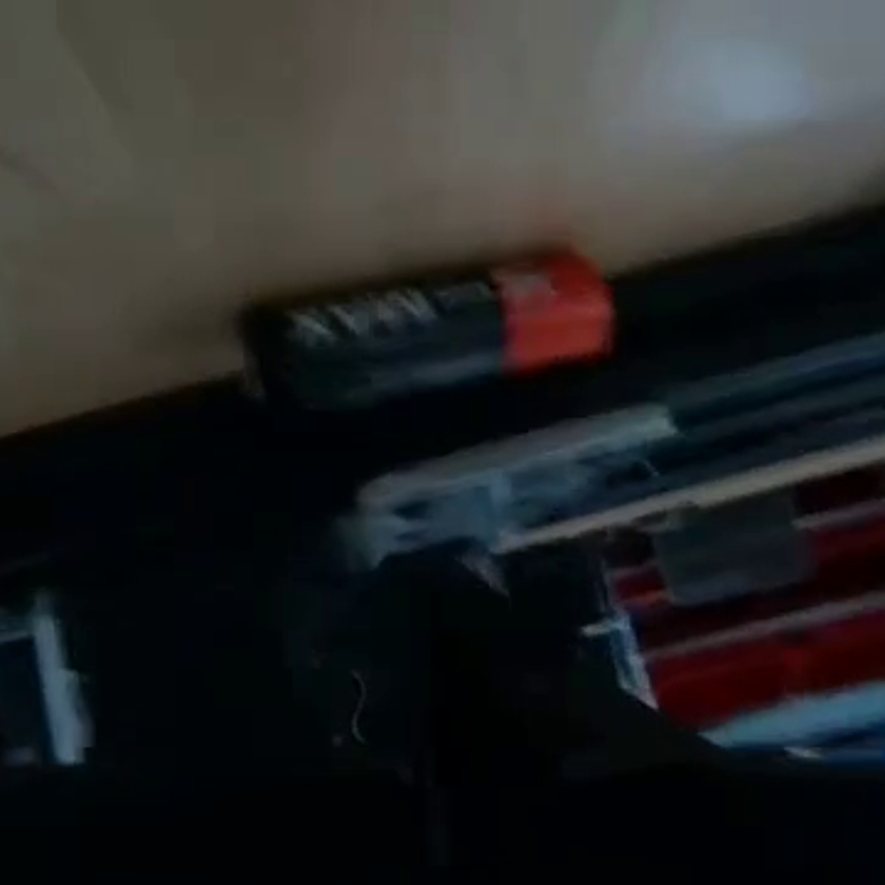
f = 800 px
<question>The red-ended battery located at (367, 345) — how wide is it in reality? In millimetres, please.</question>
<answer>14 mm.</answer>
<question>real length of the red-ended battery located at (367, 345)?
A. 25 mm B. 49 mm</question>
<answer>B</answer>
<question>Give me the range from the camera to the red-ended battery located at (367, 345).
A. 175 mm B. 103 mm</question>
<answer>B</answer>
